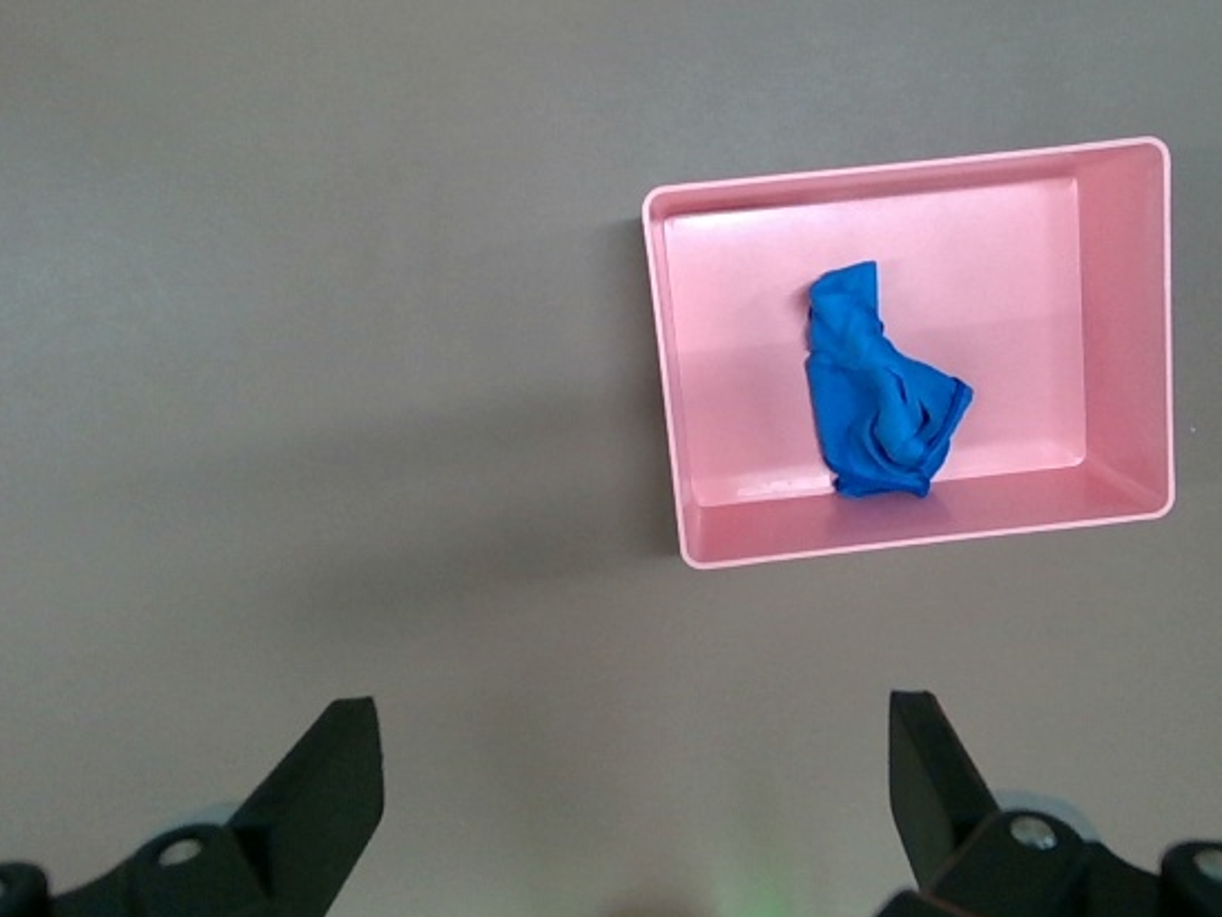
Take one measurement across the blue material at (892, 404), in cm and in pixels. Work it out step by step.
Real span ≈ 16.4 cm
Edges: (868, 261), (908, 492)
Span in the image = √((908 − 868)² + (492 − 261)²) = 234 px
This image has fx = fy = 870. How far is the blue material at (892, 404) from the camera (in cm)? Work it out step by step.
Depth = focal length × real span / span in the image = 870 × 16.4 / 234 = 61.0 cm
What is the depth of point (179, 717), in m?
0.660
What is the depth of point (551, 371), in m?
0.621
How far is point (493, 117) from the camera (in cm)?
59.0
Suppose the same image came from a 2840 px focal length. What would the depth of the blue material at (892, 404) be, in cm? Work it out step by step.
Depth = focal length × real span / span in the image = 2840 × 16.4 / 234 = 199.0 cm
